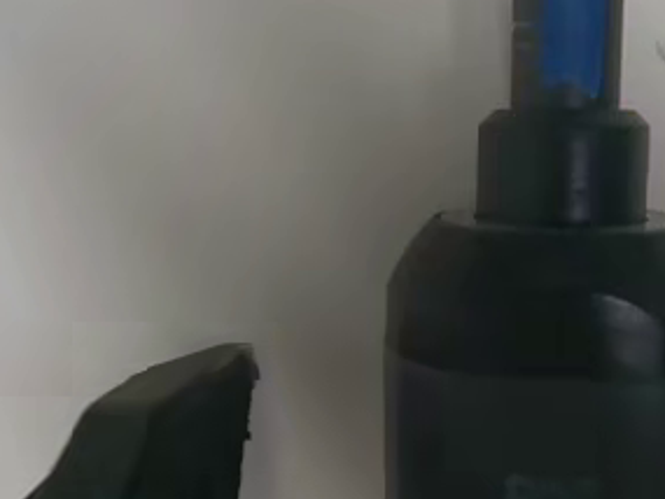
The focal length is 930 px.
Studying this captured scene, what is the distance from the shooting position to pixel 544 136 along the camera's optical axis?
0.272 feet

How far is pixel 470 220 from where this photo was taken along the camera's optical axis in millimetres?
90

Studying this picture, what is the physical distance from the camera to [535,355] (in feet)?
0.248

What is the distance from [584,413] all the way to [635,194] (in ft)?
0.076

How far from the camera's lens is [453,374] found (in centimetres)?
7.9

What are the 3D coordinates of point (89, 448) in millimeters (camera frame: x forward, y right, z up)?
(76, -19, -16)

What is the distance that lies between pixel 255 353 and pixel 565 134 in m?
0.058

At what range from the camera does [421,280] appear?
0.277 feet

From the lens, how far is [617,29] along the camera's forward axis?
0.091 meters

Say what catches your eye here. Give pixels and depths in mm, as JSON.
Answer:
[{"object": "electric screwdriver", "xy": [561, 497], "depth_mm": 75}]

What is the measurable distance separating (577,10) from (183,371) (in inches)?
2.14

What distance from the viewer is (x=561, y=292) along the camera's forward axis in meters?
0.076

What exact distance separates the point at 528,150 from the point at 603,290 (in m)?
0.016

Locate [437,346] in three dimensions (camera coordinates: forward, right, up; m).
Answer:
(0.081, 0.009, -0.009)

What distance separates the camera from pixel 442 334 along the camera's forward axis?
8.1 centimetres
